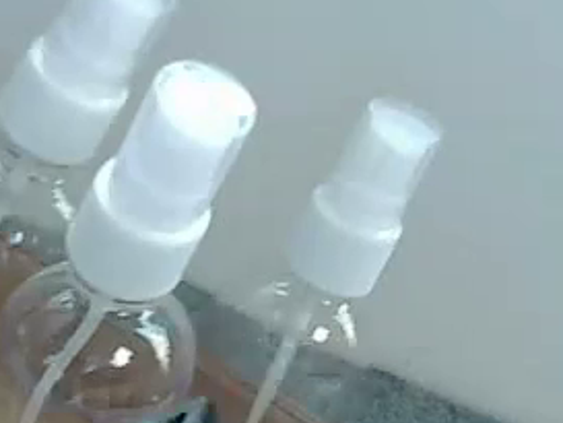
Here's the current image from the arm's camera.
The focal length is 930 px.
The photo places the spot at pixel (473, 147) at a depth of thirty-four centimetres.
The spot at pixel (207, 310) sits thirty-seven centimetres from the camera.
The camera is separated from the spot at pixel (522, 217) by thirty-five centimetres.
